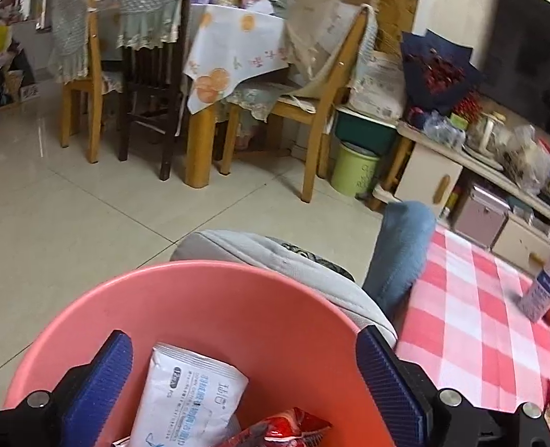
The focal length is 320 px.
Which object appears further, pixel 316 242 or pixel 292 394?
pixel 316 242

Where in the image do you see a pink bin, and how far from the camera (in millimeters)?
[81, 323], 162 millimeters

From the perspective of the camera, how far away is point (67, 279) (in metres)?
0.791

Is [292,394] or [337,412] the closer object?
[337,412]

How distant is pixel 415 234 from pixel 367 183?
118.6 cm

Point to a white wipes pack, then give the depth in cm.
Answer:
[174, 418], 22.0 cm

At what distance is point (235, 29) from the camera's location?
3.351 ft

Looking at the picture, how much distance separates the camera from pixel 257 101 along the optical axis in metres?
1.266

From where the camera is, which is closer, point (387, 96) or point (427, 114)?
point (427, 114)

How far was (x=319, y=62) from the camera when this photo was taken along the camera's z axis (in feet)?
3.762

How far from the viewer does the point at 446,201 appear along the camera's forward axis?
1.320 meters

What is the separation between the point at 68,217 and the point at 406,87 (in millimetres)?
1539

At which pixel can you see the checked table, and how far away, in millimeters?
[482,323], 311 millimeters

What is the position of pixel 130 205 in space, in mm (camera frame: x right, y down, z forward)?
(-560, -78, 1152)

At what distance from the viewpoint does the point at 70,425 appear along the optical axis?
0.055 m

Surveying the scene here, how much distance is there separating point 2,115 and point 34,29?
45.17 inches

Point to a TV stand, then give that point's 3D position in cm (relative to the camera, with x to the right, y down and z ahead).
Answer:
[509, 178], at (108.4, -22.7, 117.3)

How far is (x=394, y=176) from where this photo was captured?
4.705ft

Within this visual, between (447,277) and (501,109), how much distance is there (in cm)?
143.9

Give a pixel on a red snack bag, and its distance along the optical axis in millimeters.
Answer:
[275, 437], 179 millimeters

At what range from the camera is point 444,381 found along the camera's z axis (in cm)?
23.4

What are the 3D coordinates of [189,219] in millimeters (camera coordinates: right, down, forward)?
(-317, -18, 1161)
